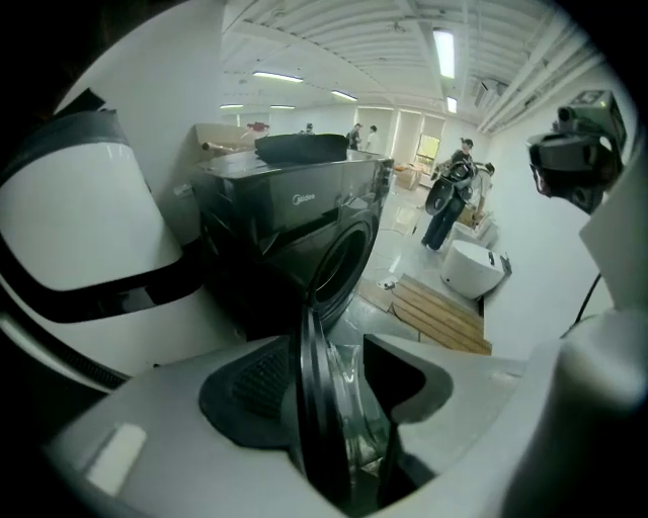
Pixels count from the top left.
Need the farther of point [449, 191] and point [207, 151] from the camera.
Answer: Point [449, 191].
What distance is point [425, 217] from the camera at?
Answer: About 2.80 m.
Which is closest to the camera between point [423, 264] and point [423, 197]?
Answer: Point [423, 264].
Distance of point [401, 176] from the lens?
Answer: About 3.93 m.
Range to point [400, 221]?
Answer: About 2.60 m.
